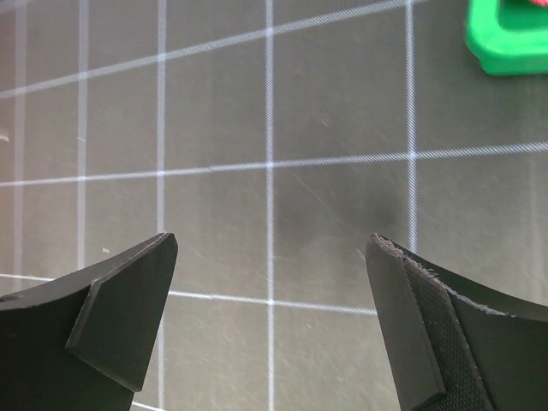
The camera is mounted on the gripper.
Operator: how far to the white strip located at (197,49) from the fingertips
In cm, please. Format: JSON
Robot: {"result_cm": 22.3}
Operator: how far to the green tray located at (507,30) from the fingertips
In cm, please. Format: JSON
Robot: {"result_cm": 14.6}
